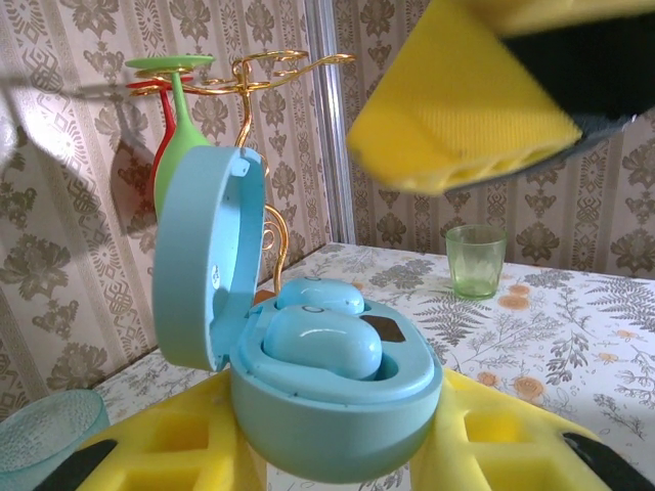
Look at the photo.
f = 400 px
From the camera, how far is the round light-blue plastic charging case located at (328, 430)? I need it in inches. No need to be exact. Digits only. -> 2
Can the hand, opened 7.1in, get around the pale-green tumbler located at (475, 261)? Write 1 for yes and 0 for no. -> 1
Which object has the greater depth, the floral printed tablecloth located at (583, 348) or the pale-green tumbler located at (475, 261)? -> pale-green tumbler
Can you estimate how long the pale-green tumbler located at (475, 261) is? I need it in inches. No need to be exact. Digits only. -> 4
